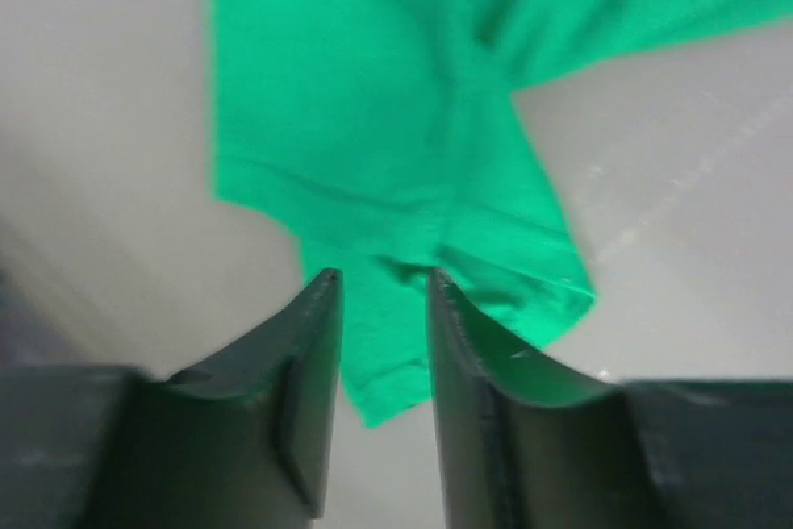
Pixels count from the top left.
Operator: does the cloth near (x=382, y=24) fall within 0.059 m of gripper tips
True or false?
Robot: false
